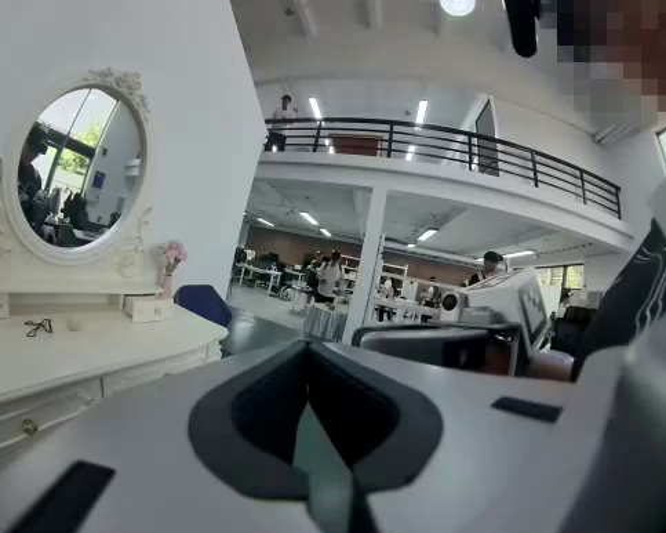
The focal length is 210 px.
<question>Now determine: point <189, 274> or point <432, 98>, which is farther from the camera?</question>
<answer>point <432, 98></answer>
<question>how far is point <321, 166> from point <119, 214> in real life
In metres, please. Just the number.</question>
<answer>3.15</answer>
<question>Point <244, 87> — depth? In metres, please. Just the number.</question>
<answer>1.00</answer>
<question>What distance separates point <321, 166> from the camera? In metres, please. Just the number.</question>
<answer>3.22</answer>
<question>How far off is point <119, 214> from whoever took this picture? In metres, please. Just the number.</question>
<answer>0.53</answer>
